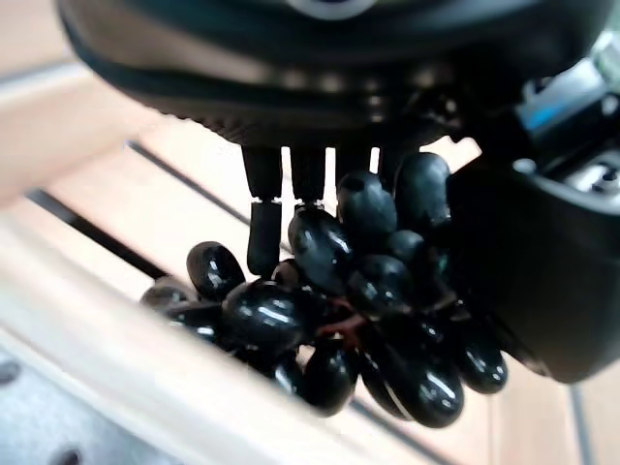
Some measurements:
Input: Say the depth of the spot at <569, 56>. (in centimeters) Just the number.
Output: 4.6
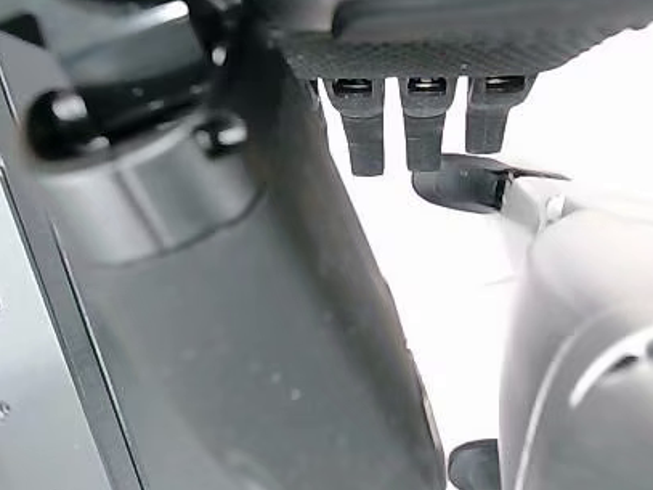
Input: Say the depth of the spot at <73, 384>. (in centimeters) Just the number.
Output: 22.8
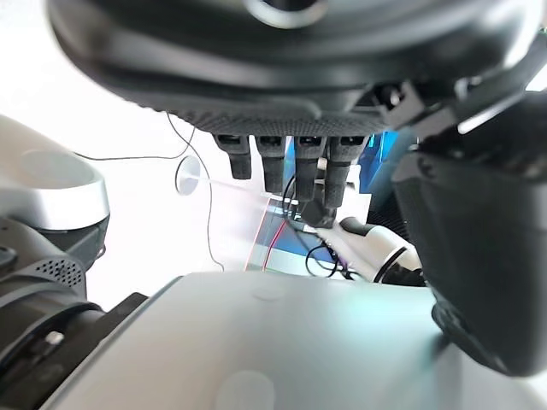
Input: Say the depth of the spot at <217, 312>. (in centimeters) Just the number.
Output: 16.7
